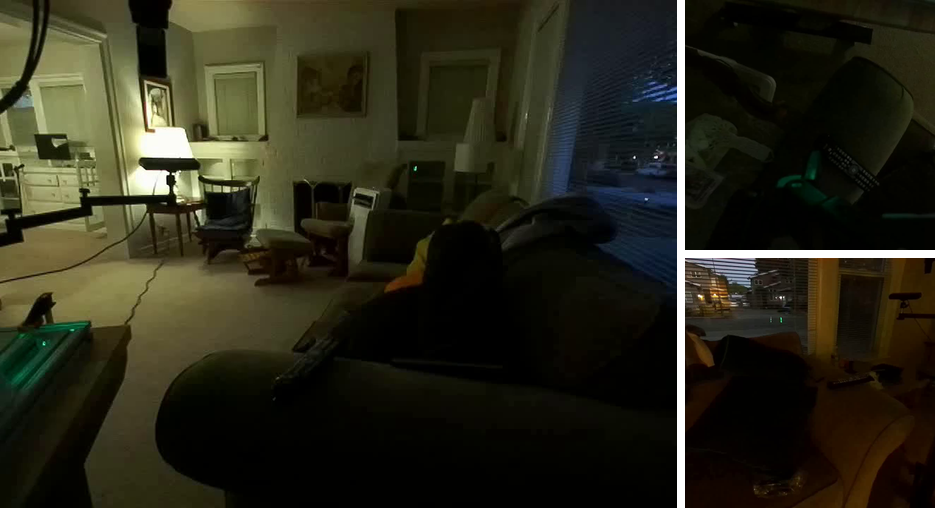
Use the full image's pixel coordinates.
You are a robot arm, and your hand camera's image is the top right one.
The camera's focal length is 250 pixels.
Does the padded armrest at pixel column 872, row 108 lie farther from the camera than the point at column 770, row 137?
no
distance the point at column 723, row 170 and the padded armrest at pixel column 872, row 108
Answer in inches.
Just about 17.9 in.
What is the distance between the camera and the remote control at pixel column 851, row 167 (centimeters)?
59.7 cm, roughly.
